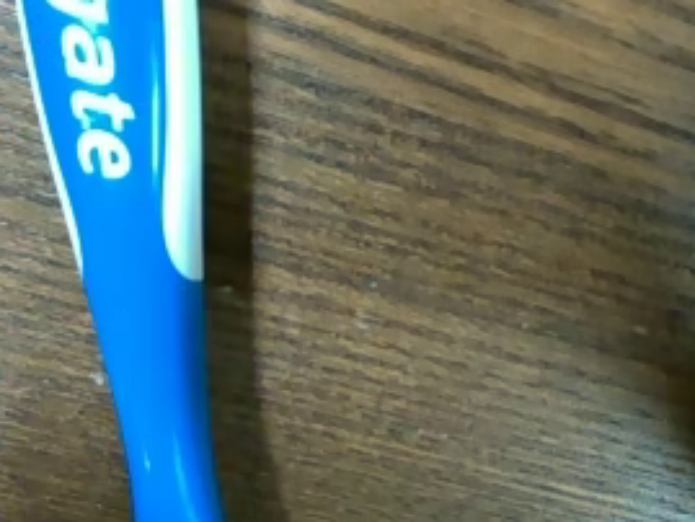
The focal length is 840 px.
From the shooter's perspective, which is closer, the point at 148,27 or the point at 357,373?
the point at 148,27

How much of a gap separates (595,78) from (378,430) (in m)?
0.042

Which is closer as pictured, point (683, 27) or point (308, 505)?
point (683, 27)

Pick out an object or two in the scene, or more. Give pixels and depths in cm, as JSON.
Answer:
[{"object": "blue toothbrush", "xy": [148, 332], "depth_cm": 7.4}]

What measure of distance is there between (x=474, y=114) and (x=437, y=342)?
0.076 ft

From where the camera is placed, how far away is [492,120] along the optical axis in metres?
0.075

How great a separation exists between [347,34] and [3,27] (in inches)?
1.17

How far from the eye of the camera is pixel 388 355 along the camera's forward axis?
0.279 ft

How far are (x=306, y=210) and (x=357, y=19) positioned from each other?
0.71 inches

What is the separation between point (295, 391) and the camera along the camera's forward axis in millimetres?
88

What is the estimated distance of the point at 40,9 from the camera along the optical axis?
64 mm

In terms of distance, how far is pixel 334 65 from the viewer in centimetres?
7.4

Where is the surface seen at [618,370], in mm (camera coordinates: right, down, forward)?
(28, 11, 84)

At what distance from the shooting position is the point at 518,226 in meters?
0.079

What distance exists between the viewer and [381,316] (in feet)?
0.274

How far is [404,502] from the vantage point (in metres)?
0.092

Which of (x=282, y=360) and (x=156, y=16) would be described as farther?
(x=282, y=360)

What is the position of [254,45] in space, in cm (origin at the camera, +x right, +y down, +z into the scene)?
(-0.8, -1.9, 7.4)
